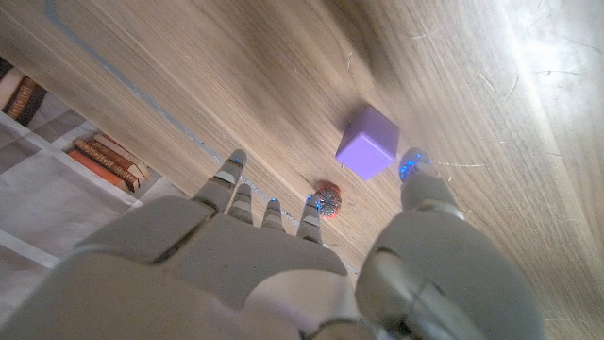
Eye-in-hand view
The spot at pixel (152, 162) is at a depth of 48.6 centimeters.
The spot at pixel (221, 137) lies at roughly 32.1 centimeters from the camera.
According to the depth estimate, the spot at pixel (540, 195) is 19.7 centimeters from the camera.
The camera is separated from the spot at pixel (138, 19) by 23.0 centimeters.
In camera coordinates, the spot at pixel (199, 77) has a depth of 25.5 centimeters.
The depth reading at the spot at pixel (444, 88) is 16.7 centimeters.
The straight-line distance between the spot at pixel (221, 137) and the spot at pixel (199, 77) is 8.6 centimeters.
